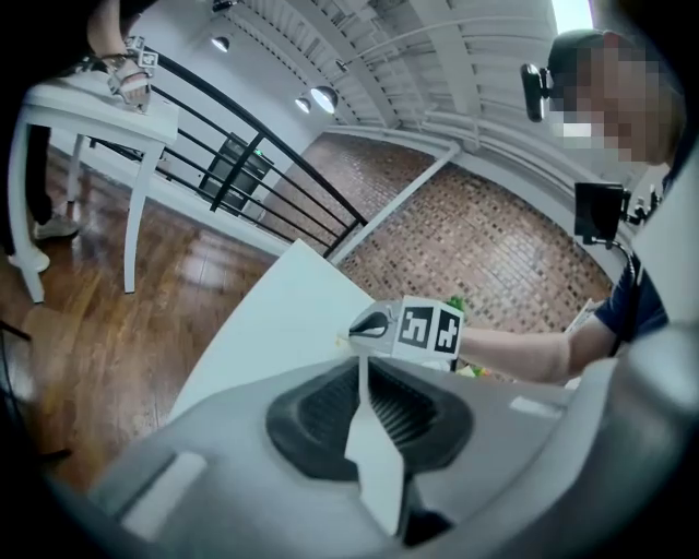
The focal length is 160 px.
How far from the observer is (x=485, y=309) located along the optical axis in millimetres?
1136

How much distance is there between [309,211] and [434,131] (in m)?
2.534

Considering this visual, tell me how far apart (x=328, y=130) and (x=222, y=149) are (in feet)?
10.810

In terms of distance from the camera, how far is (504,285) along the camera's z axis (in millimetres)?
1095

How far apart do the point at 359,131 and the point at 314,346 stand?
4.337 meters

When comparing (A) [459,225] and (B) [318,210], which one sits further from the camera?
(B) [318,210]

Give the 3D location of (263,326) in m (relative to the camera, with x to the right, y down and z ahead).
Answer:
(-0.116, 0.067, 0.188)

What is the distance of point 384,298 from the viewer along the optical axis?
167.1 centimetres

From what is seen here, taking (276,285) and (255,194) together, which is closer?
(276,285)

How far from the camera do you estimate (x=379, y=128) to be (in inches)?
97.63

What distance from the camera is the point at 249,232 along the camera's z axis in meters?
1.455

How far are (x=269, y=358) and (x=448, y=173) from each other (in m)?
2.344

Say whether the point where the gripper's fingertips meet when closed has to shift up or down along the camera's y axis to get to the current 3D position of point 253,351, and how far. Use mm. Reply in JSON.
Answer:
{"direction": "down", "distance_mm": 31}

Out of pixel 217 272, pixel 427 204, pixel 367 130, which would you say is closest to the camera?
pixel 217 272

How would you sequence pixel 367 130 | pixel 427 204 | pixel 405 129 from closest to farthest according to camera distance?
1. pixel 427 204
2. pixel 405 129
3. pixel 367 130

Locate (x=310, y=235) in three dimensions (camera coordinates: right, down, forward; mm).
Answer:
(-513, -453, 1841)

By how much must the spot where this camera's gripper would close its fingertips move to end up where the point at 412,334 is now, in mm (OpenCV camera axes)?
(64, 23, 84)

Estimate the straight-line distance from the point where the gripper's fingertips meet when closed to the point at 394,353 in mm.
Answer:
118

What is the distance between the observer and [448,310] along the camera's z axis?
18.4 centimetres

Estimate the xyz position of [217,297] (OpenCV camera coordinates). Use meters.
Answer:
(-0.853, 0.145, 0.845)

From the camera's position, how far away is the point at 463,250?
53.93 inches

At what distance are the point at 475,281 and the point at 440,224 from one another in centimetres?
68.1

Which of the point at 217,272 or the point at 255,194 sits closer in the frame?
the point at 217,272

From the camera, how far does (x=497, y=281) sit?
1136 mm

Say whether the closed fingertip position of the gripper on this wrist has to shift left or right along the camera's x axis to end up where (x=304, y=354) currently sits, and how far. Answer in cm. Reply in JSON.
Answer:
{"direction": "left", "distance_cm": 7.8}

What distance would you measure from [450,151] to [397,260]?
1514 mm

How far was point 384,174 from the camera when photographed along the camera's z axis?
7.290 ft
